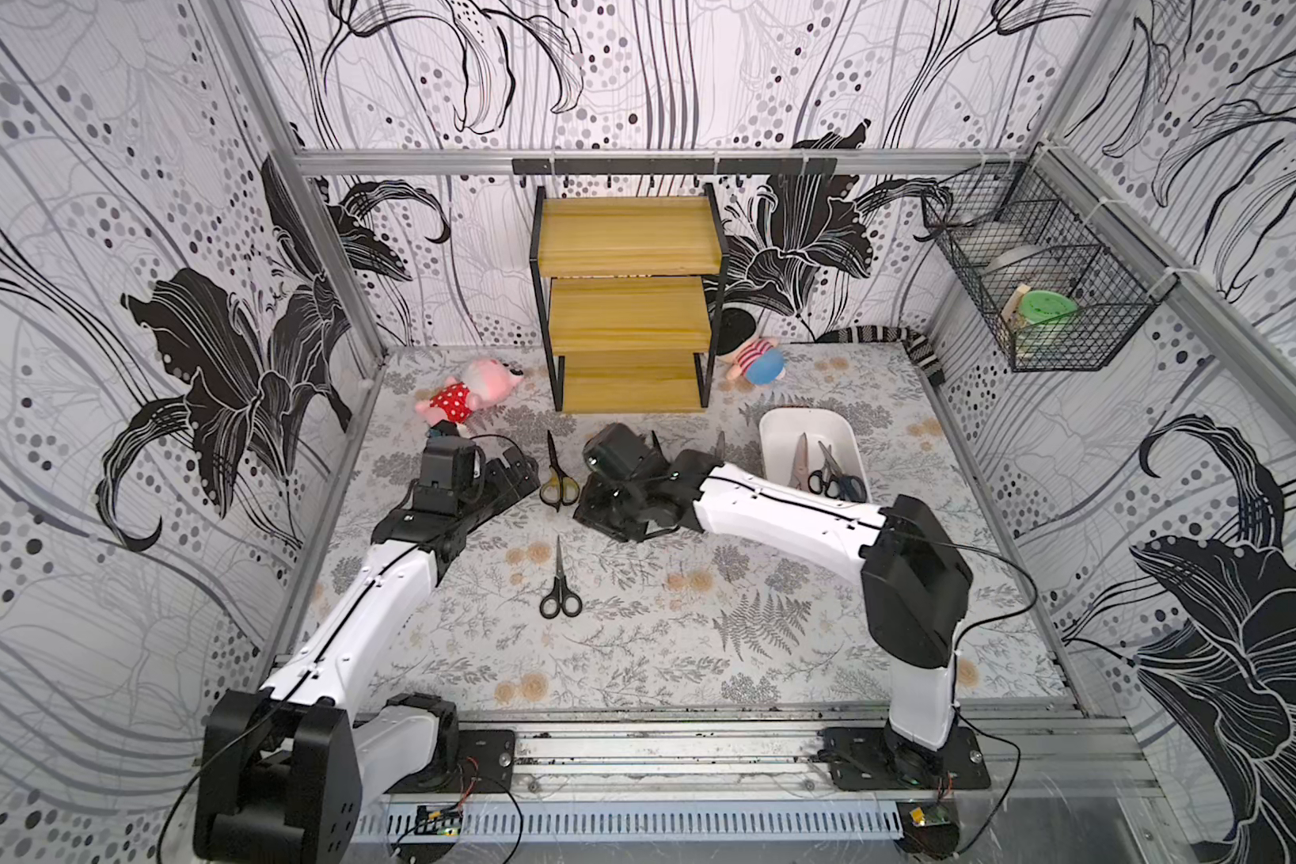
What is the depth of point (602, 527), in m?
0.764
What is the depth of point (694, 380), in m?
1.178
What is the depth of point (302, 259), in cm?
100.5
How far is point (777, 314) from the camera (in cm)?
120.9
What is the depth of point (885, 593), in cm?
46.9
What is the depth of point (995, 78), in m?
0.864
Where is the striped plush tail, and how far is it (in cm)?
(917, 343), 123.4 cm
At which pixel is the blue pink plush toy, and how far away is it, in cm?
(761, 363), 113.8 cm
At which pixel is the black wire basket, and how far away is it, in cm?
(1048, 267), 80.2 cm
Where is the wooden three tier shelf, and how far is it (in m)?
(628, 285), 1.134 m
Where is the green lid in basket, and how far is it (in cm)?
(1036, 306), 81.0 cm
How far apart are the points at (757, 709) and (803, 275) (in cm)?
78.0
